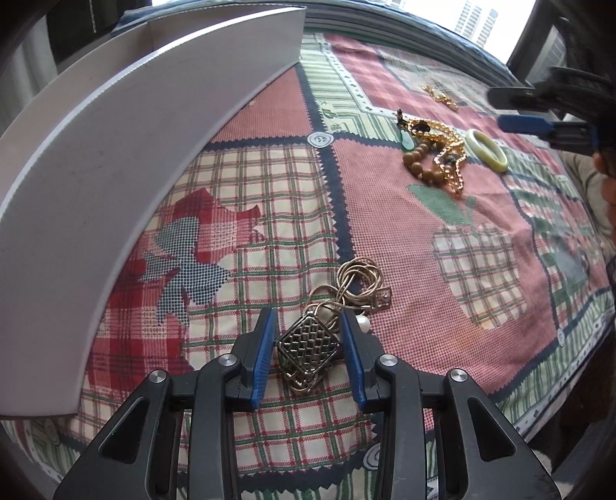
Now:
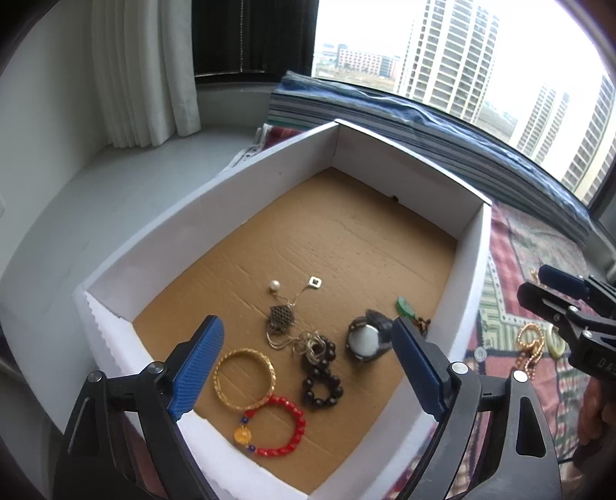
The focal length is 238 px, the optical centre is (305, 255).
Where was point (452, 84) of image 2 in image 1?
out of view
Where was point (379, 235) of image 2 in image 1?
hidden
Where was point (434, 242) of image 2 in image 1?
hidden
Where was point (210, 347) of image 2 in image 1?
on the gripper
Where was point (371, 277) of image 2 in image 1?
hidden
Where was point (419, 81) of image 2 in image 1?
out of view
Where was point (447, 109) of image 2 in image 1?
out of view
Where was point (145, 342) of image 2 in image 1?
out of view
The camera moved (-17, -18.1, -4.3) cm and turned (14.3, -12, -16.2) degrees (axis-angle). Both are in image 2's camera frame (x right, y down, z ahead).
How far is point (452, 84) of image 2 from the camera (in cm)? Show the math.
In image 1: out of view, so can't triangulate
Depth by eye ≈ 45.1 cm
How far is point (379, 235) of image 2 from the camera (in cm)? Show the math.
In image 1: hidden, so can't triangulate
Depth by eye ≈ 35.7 cm
